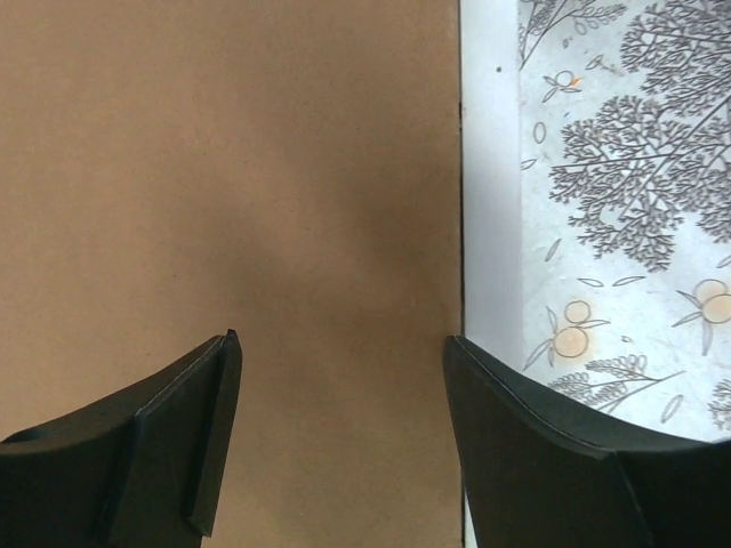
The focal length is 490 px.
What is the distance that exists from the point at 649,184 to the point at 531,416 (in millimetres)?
122

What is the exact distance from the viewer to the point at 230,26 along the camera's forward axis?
0.561 feet

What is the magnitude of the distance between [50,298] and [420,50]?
6.47 inches

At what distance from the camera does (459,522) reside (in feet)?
0.497

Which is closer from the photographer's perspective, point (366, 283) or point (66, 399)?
point (366, 283)

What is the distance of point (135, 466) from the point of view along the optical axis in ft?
0.240

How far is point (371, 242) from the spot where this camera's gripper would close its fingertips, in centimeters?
3.3

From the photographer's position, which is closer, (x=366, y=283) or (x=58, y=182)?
(x=366, y=283)

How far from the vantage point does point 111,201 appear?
17.9 centimetres

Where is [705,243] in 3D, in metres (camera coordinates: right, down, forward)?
(0.113, -0.010, 0.165)

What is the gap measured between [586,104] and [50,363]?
22.1 cm

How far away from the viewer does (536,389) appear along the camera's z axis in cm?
9.8

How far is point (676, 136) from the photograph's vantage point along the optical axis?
16.7cm

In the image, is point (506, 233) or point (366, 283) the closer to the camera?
point (366, 283)

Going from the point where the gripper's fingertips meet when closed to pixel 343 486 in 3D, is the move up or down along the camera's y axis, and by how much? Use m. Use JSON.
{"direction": "down", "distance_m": 0.050}

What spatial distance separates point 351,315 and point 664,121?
0.406 ft

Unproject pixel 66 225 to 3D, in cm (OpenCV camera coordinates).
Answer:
(-11.5, -1.9, 18.4)

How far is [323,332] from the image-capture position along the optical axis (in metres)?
0.161

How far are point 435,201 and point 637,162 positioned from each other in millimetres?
74

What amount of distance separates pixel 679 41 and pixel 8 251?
10.19 inches

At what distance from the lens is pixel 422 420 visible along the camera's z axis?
6.09 inches

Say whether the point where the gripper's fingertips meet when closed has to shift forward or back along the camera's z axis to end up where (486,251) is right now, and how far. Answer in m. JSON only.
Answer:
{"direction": "forward", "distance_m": 0.031}

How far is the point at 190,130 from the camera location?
17.1 cm

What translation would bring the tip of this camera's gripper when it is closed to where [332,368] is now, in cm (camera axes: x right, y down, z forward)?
(-0.3, 1.0, 1.1)

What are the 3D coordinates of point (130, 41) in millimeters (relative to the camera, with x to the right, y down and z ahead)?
(-86, -86, 177)
